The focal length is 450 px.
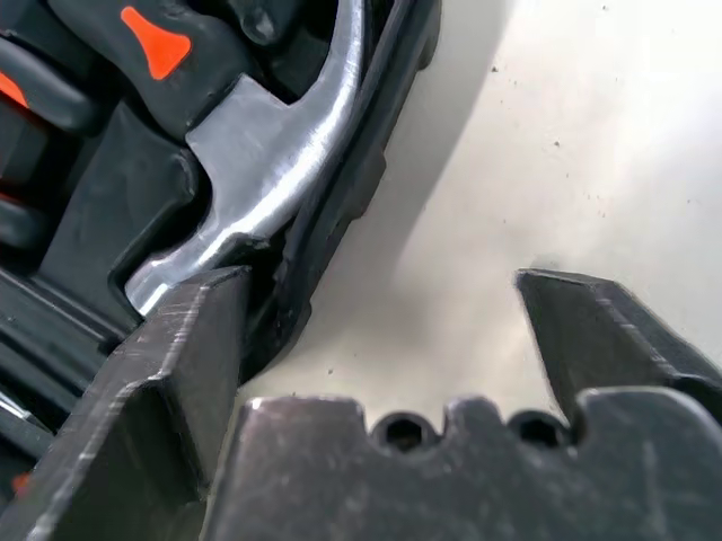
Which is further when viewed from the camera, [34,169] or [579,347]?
[34,169]

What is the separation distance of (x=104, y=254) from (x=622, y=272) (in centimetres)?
13.2

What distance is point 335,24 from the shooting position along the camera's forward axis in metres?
0.104

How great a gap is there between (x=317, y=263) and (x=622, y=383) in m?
0.063

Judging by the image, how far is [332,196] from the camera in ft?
0.328

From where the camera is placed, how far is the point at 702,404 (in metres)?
0.060

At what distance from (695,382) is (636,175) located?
0.065 metres

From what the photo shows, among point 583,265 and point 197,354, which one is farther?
point 583,265

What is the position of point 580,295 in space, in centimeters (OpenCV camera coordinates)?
(4.1, 0.5, 8.1)

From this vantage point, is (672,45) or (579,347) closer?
(579,347)

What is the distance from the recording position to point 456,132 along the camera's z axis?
0.390 feet

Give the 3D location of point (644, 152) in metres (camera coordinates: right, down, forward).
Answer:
(0.071, -0.028, 0.108)

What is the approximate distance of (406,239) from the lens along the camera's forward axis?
0.119 metres

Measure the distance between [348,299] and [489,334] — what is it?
3.8 cm

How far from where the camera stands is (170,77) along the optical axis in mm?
105

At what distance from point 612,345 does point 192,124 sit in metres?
0.100

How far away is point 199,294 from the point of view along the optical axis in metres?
0.075

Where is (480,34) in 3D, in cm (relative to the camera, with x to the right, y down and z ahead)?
(3.3, -6.3, 11.9)

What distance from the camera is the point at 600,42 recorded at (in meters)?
0.112

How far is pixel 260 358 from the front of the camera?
10.5 centimetres
